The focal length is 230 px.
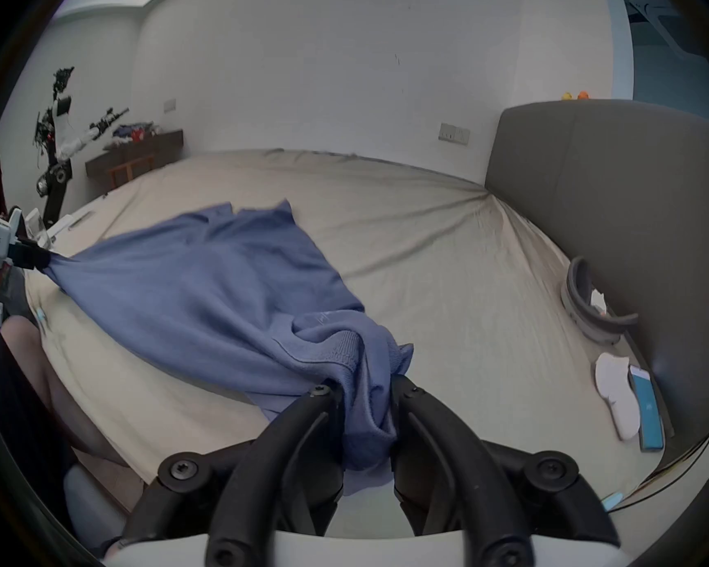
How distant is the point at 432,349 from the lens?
22.8 cm

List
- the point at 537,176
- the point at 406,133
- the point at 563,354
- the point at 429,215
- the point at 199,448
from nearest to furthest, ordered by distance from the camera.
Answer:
the point at 199,448 → the point at 563,354 → the point at 429,215 → the point at 537,176 → the point at 406,133

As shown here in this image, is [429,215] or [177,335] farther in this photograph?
[429,215]

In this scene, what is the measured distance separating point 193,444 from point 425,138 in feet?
4.817

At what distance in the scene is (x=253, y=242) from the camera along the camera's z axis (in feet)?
1.050

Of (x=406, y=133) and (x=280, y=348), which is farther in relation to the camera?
(x=406, y=133)

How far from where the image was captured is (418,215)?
0.536 metres

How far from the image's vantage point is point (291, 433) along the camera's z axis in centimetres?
6.4

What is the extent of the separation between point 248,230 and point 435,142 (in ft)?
4.000

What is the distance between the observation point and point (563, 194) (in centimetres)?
46.8

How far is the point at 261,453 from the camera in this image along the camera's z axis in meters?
0.054

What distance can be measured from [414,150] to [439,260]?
1099 mm

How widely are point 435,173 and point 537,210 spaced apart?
65.1 cm

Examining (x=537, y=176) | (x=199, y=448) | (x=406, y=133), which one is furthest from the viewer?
(x=406, y=133)

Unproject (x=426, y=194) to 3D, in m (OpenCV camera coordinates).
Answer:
(0.234, -0.294, 0.705)

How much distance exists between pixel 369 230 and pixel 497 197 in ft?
3.012

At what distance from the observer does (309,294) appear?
0.259m

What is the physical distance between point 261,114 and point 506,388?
172.5 centimetres

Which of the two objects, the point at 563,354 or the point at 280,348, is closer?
the point at 280,348

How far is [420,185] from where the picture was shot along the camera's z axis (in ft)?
2.648

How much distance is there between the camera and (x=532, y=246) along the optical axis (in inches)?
19.01

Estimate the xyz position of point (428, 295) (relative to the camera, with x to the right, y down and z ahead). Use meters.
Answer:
(0.097, 0.017, 0.296)

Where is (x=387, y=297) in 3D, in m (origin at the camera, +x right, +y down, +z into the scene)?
(0.042, 0.017, 0.289)
